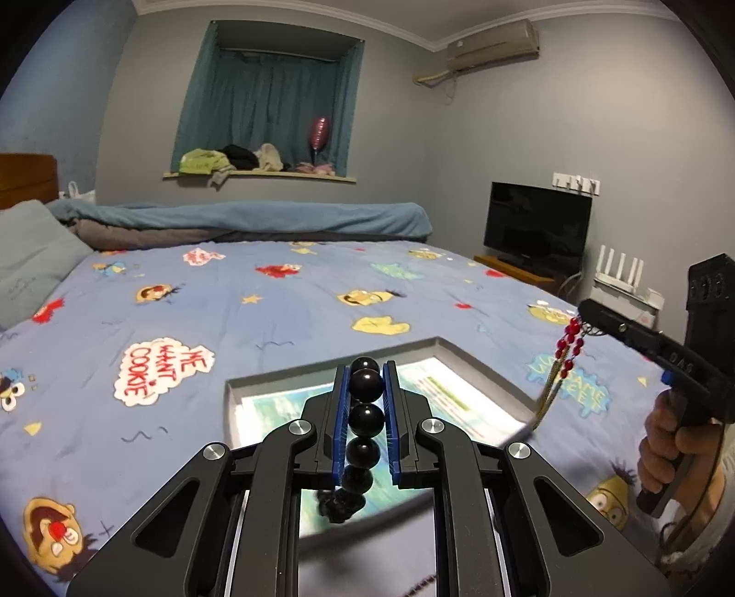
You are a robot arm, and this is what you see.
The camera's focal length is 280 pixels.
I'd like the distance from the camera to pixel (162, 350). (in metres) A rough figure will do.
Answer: 0.33
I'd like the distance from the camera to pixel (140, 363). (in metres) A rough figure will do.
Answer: 0.29
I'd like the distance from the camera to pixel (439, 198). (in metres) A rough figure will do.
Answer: 2.32
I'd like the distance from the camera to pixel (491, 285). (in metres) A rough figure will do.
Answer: 0.78
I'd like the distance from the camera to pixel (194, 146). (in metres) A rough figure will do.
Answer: 1.72
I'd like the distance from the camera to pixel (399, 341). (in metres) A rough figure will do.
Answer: 0.44
